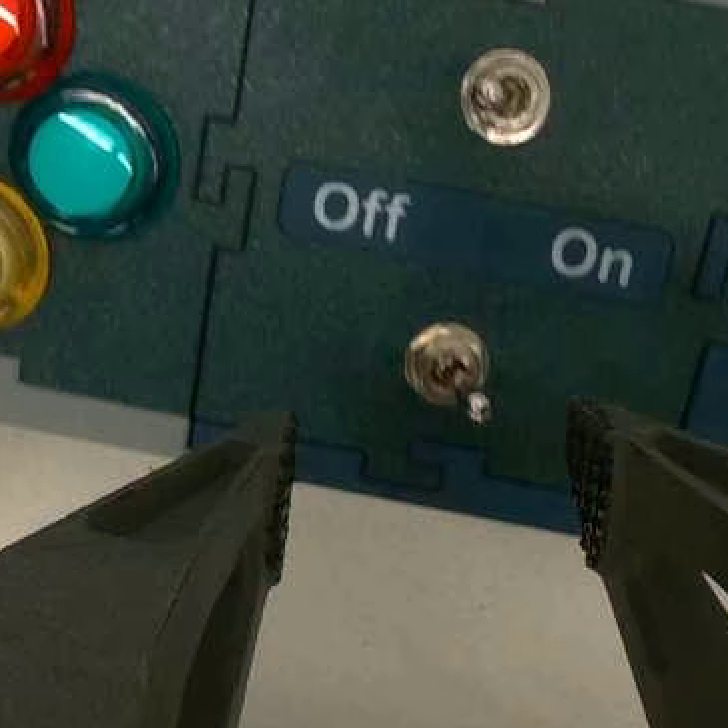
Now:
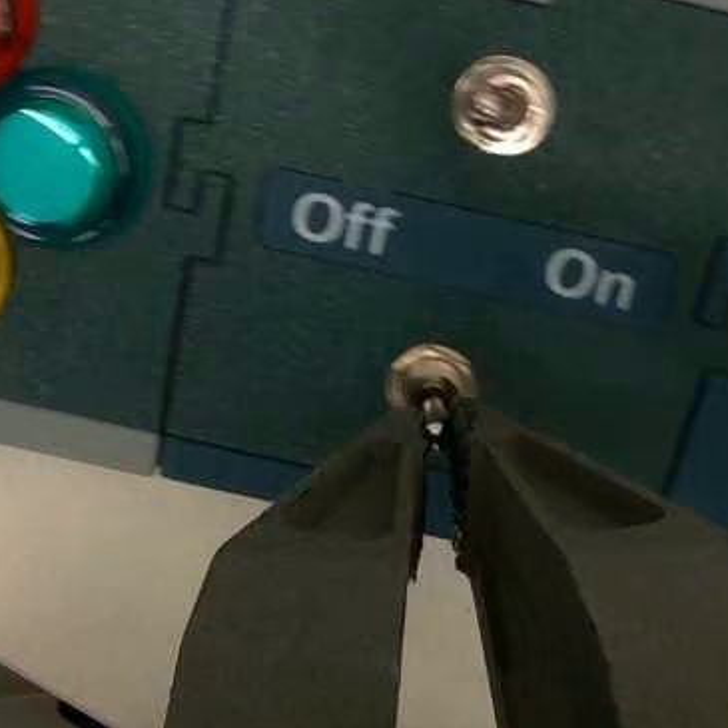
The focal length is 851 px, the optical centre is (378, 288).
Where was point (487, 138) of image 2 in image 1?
[492, 128]
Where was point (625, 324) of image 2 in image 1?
[626, 299]
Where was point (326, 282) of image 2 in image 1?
[344, 267]
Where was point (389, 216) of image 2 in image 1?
[403, 204]
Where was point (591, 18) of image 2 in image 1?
[584, 14]
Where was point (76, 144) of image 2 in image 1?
[112, 143]
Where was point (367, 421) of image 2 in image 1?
[388, 401]
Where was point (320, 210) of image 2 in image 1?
[338, 199]
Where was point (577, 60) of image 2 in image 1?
[573, 53]
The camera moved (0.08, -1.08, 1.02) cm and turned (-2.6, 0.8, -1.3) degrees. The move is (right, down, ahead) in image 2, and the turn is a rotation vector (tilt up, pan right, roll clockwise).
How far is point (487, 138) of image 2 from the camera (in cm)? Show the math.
In image 1: (492, 128)
Lens distortion: small
Without the rotation = (492, 128) rotated by (2.6, -0.8, 1.3) degrees = (485, 91)
Parallax in y = 91 - 138 = -47 px
Pixels from centre = 91 - 288 = -197 px
Depth = (focal length * move down - pixels from centre * move ahead) / parallax = (851 * (-1.08) - (-197) * 1.02) / (-47) = (-919.08 - (-200.94)) / (-47) = -718.14 / (-47) = 15.3 cm
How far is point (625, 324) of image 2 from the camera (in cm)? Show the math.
In image 1: (626, 299)
Lens distortion: small
Without the rotation = (626, 299) rotated by (2.6, -0.8, 1.3) degrees = (613, 266)
Parallax in y = 266 - 324 = -58 px
Pixels from centre = 266 - 288 = -22 px
Depth = (focal length * move down - pixels from centre * move ahead) / parallax = (851 * (-1.08) - (-22) * 1.02) / (-58) = (-919.08 - (-22.44)) / (-58) = -896.64 / (-58) = 15.5 cm
